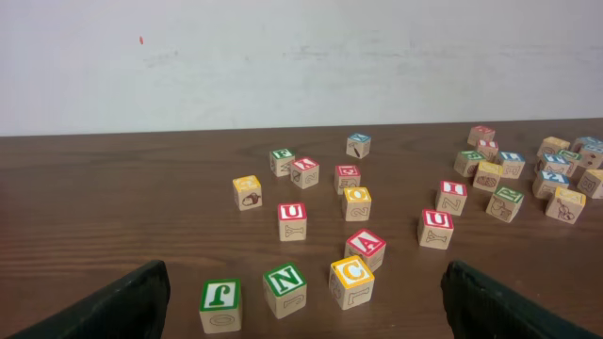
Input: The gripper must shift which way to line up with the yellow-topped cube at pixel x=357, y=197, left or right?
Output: Right
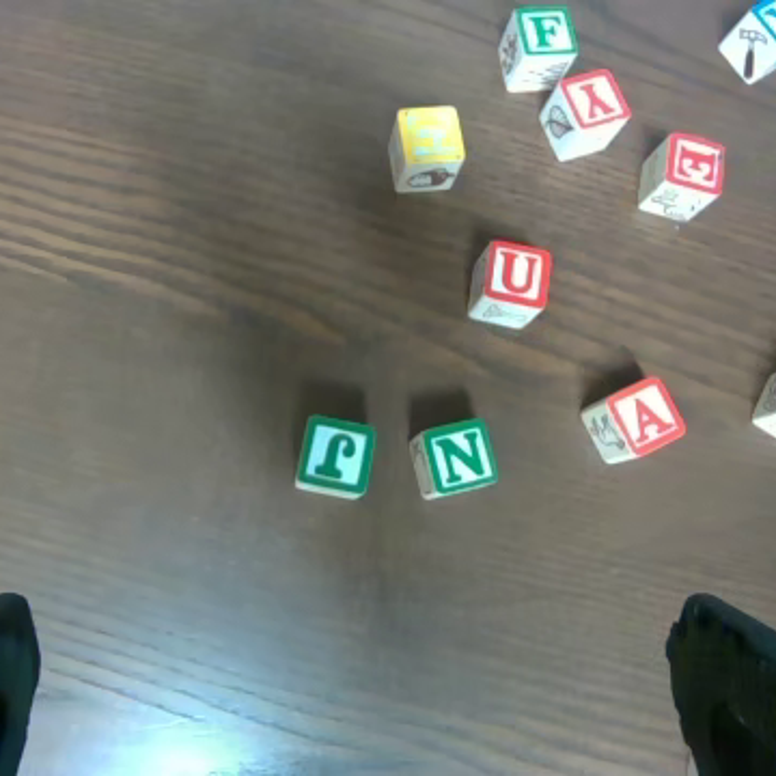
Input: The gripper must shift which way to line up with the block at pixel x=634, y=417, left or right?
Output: Right
